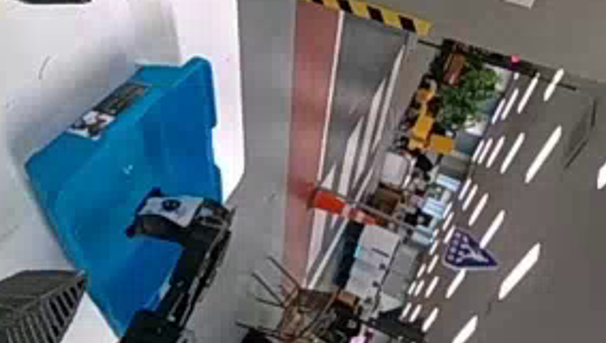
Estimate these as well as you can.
Q: Given 22 centimetres, is the spot at pixel (28, 48) nearer the camera than that?
A: No.
Q: Distance from the spot at pixel (84, 183) to the spot at pixel (120, 16)? Give it in cm. Round it. Reply in plain English.
A: It's about 19 centimetres.
Q: does the camera sit more than 2000 centimetres from the spot at pixel (418, 200)
A: No.
Q: distance camera the spot at pixel (84, 183)
Give it in cm. Round it. Reply in plain English.
A: 50 centimetres, roughly.
Q: Measure the spot at pixel (446, 202) to the spot at pixel (418, 200), straight line. Give it in cm. Round it. Reply in plain English.
A: It comes to 58 centimetres.
Q: distance from camera to the spot at pixel (120, 16)? Give it in cm. Round it. Reply in plain English.
A: I'd say 45 centimetres.
Q: Which one's nearer, the spot at pixel (542, 22) or the spot at pixel (31, 86)? Reply in plain English.
A: The nearer one is the spot at pixel (31, 86).
